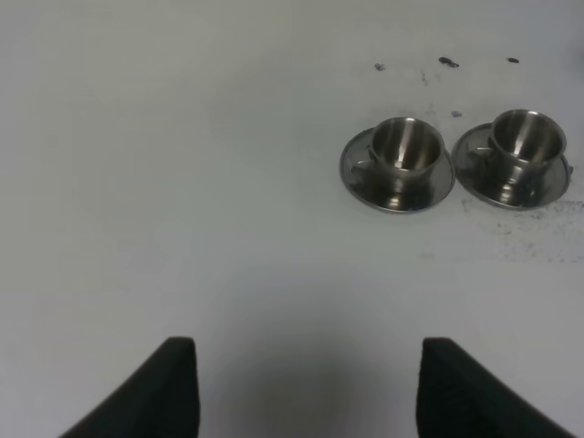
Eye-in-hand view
200 millimetres: is the spot at pixel x=335, y=388 farther than that from the camera? Yes or no?
yes
Is the spot at pixel x=430, y=382 nearer to the camera than the spot at pixel x=333, y=124, or the other way round?
the spot at pixel x=430, y=382
What's the camera depth reading for the spot at pixel x=318, y=336? Roughly is fine.
380 millimetres
Let me know the depth of the spot at pixel x=88, y=265. Roughly is fine.
408 millimetres
From the camera, how far is the spot at pixel x=149, y=179? Roughly is fine.
457 millimetres
What's the camera depth reading for the spot at pixel x=497, y=349? Roughly is fine.
378 millimetres
Using depth, how far is the spot at pixel x=149, y=179 from the spot at pixel x=333, y=124? Roughly is fine.
169 millimetres
